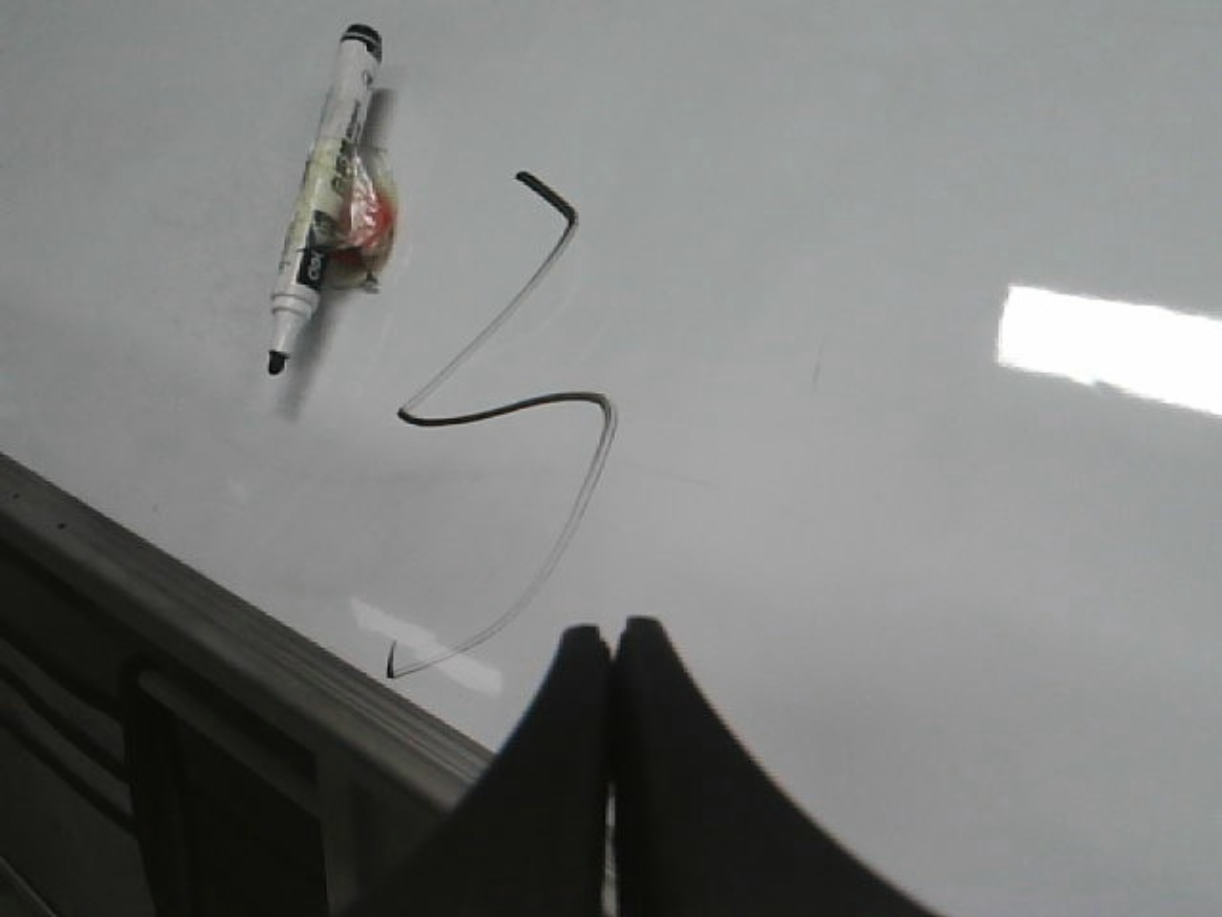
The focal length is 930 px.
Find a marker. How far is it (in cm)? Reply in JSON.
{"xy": [316, 224], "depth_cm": 32.2}
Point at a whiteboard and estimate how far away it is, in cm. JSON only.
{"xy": [923, 554], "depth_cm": 23.6}
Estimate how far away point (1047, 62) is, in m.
0.264
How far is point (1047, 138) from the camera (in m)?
0.257
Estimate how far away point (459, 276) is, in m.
0.321
